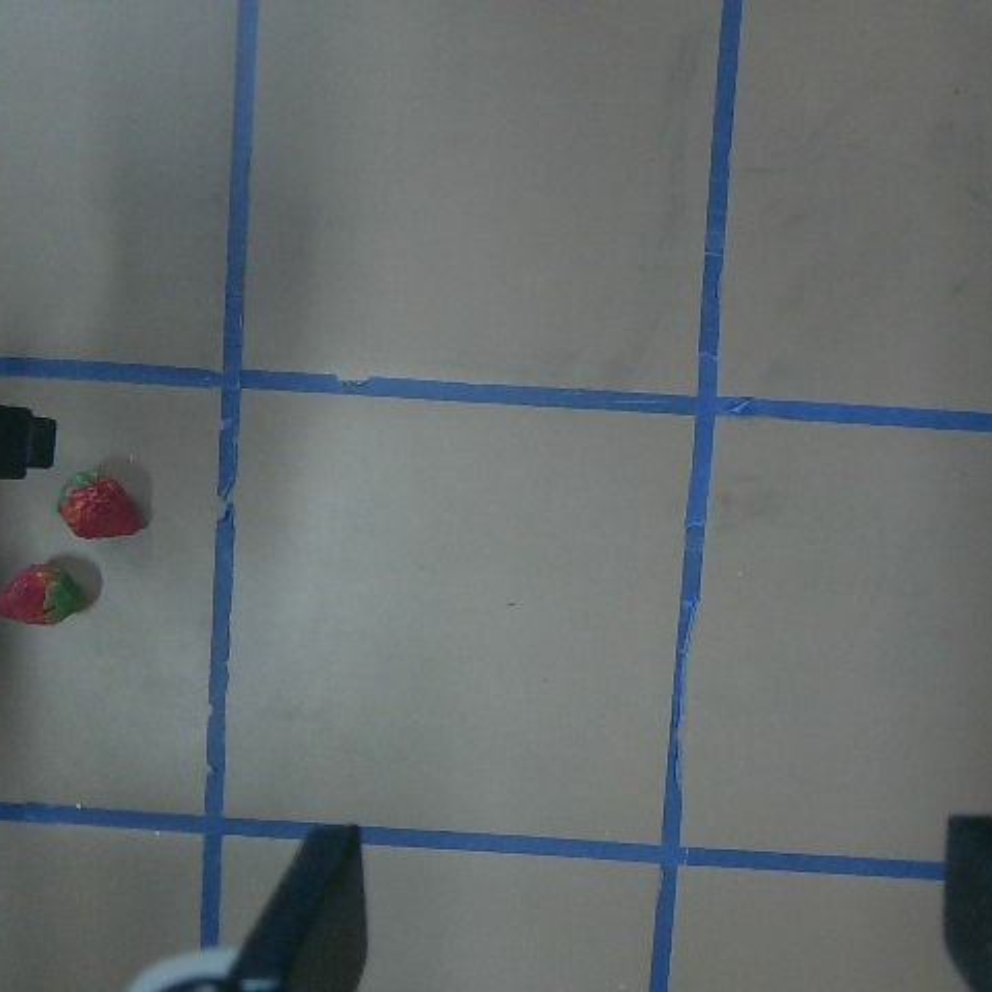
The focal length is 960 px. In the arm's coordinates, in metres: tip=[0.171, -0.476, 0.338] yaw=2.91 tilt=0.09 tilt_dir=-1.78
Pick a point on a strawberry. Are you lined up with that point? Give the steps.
Strawberry: at (98, 507)
Going straight down, the gripper lands at: (608, 605)
Error right in the image ≈ -0.252 m
Error up in the image ≈ 0.056 m
Image right, in the arm's axes = (cos(yaw), sin(yaw)) = (cos(2.91), sin(2.91)) = (-0.973, 0.230)
Image up, in the arm's axes = (-sin(yaw), cos(yaw)) = (-0.230, -0.973)
Move = error right · image right + error up · image up = -0.252 · (-0.973, 0.230) + 0.056 · (-0.230, -0.973) = (0.232, -0.112) m
Target = tip + move = (0.171, -0.476) + (0.232, -0.112) = (0.403, -0.588) m
Distance to move = √(0.232² + (-0.112)²) = 0.258 m
Lined up (within 0.02 m)? 0.258 ≥ 0.02, so no
